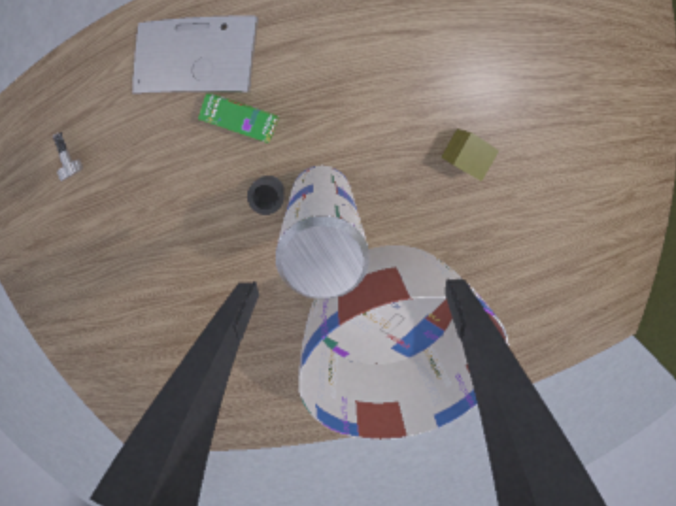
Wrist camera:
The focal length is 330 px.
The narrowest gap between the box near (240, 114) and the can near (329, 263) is 4 cm.
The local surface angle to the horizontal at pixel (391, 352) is 1 deg.
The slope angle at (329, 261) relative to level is 0 deg.
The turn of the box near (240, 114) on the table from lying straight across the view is 22 deg.
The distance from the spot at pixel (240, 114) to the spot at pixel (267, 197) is 8 cm.
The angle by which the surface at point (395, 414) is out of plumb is 4 deg.
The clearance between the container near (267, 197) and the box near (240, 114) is 3 cm.
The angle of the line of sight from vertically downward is 27 deg.
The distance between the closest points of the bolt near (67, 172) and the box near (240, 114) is 15 cm.
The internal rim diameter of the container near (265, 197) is 2 cm.
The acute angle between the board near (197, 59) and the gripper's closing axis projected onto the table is 9 deg.
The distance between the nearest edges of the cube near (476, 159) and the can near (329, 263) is 9 cm.
